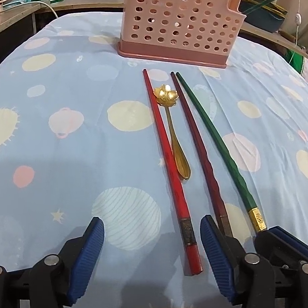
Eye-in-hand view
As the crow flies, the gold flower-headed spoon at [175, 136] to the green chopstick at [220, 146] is 45 mm.
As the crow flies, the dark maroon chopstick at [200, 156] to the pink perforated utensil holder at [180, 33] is 194 mm.
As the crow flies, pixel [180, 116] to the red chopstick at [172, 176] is 78 mm.
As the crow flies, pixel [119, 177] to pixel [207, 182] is 71 mm.
